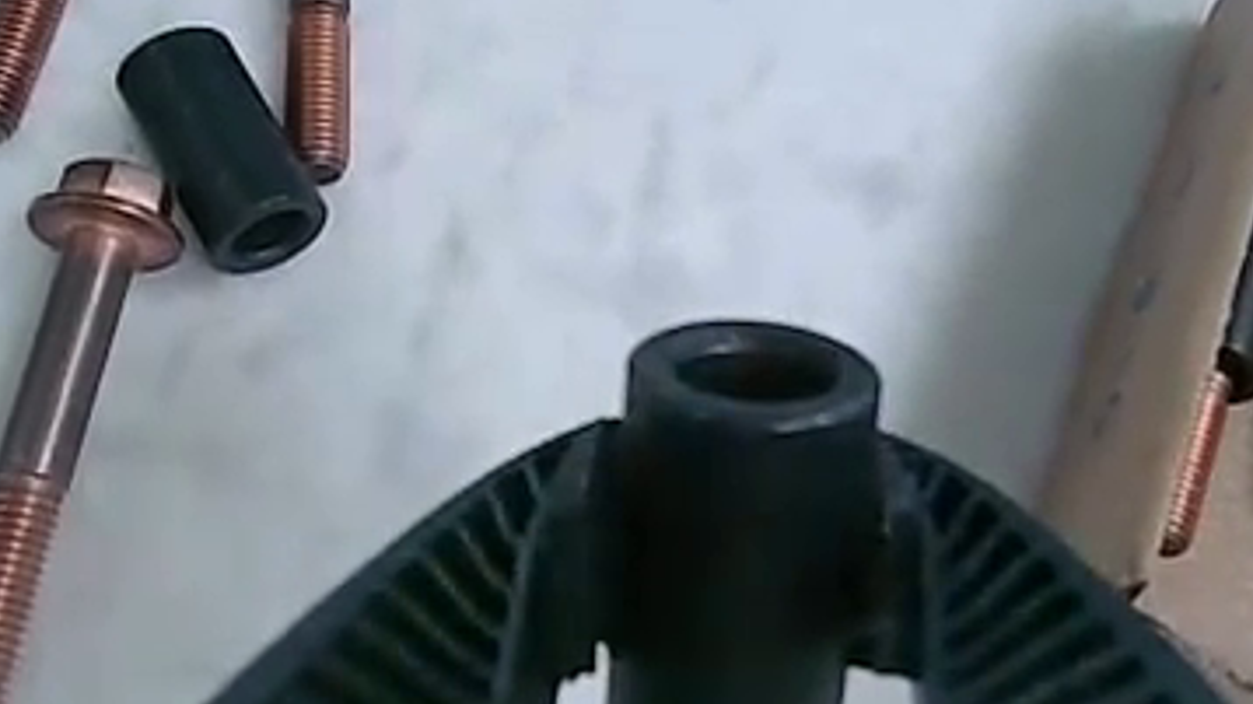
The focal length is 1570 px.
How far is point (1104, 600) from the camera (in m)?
0.109
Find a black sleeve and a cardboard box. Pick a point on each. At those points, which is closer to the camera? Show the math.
Black sleeve: at (736, 586), depth: about 12.1 cm
Cardboard box: at (1184, 288), depth: about 22.9 cm
Depths: 12.1 < 22.9
Closer to the camera: black sleeve
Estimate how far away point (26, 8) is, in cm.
24.6
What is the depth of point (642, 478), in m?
0.122
